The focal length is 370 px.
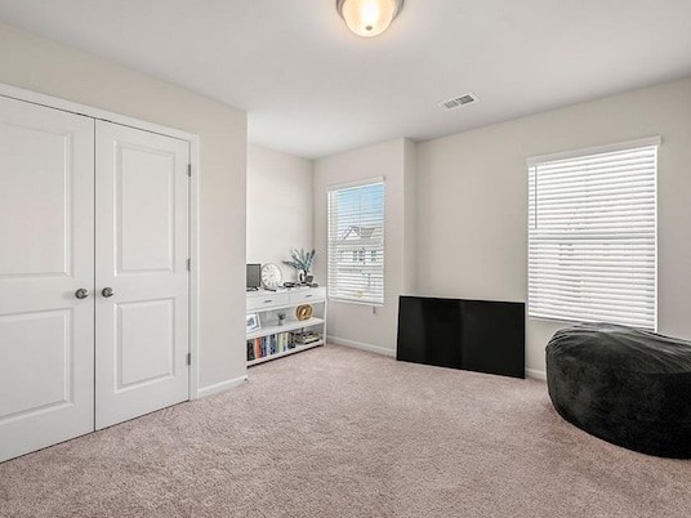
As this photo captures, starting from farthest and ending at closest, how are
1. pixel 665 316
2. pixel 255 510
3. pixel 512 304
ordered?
pixel 512 304, pixel 665 316, pixel 255 510

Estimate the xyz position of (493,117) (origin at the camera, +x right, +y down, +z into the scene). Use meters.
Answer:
(1.46, -1.39, 3.68)

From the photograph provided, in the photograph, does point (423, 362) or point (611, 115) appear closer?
point (611, 115)

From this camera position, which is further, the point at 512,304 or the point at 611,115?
the point at 512,304

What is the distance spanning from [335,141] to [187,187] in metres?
1.96

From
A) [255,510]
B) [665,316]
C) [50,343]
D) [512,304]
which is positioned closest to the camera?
[255,510]

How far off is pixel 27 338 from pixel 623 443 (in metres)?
3.68

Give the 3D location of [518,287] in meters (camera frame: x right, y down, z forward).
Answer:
(1.75, 0.29, 3.73)

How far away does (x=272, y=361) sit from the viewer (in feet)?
13.7

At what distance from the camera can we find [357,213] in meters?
4.77

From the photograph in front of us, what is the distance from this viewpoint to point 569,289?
340 centimetres

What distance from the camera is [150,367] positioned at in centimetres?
285

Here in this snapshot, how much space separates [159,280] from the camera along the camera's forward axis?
289 centimetres

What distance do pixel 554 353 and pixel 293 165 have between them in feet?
12.3

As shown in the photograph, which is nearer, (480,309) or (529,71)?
(529,71)

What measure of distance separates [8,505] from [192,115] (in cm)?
273

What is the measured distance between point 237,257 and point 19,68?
74.3 inches

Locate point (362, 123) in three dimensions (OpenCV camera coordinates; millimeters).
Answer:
(179, -1384, 3804)

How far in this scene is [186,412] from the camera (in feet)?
9.30

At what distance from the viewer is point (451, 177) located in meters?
4.22

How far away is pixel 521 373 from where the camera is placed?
3.57 meters

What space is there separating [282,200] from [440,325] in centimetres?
251

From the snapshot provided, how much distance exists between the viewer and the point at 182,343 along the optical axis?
304cm
